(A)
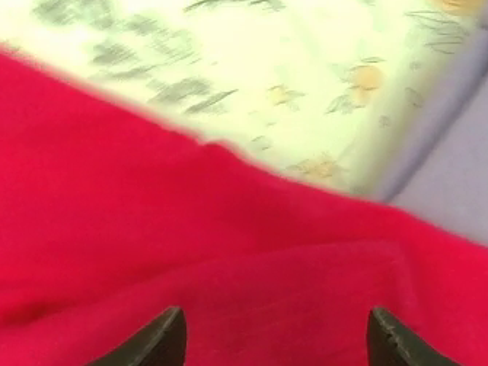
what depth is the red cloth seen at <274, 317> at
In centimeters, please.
Somewhere near 19.6 cm.

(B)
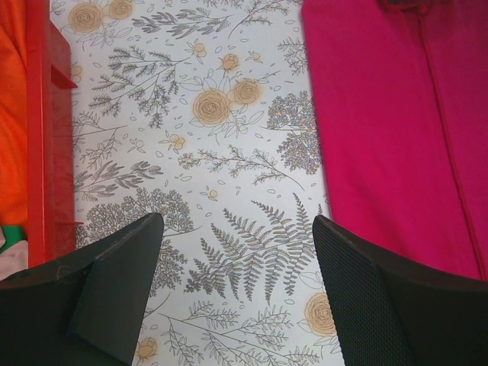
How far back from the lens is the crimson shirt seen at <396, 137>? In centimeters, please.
Estimated at 30.3 cm.

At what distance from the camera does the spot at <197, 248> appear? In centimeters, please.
Estimated at 29.6 cm.

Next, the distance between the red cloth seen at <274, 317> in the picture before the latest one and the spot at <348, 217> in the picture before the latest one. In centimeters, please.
I'd say 4.5 cm.

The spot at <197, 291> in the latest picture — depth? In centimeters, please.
Somewhere near 29.0 cm.

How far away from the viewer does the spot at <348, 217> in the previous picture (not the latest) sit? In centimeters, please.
I'd say 20.7 cm.

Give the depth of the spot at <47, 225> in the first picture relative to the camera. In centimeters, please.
Depth: 24.2 cm.

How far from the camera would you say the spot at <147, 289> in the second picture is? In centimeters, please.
Roughly 13.1 cm from the viewpoint.

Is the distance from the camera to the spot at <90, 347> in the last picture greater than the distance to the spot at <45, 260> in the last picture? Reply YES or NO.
NO

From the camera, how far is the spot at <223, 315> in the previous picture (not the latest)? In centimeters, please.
19.8 cm or so.

